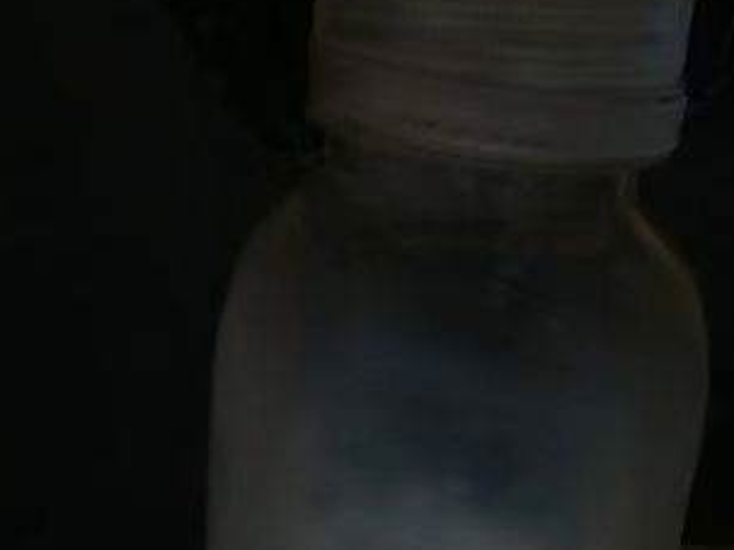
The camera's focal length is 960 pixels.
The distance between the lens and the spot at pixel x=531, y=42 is 82 mm.
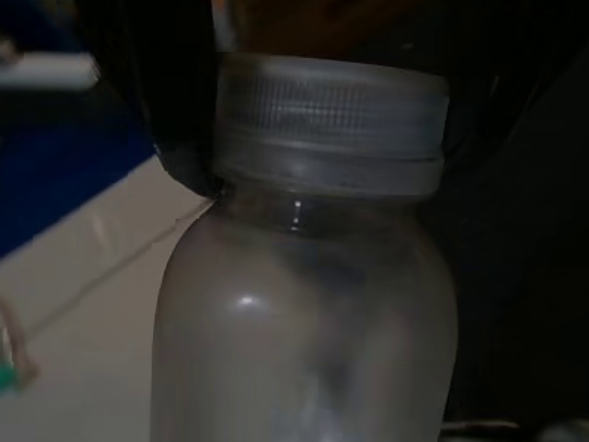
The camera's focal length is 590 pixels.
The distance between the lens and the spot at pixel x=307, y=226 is 87 mm.
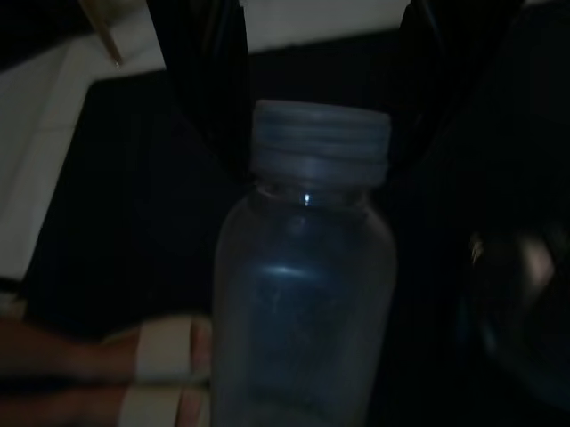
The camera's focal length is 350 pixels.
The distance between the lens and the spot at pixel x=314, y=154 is 76 mm.
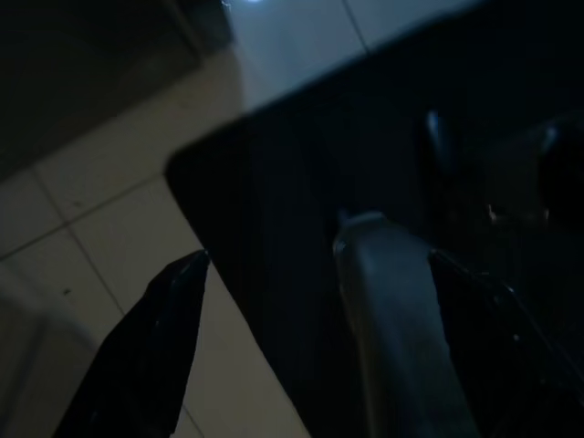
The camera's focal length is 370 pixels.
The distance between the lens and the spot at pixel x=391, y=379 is 112 mm.
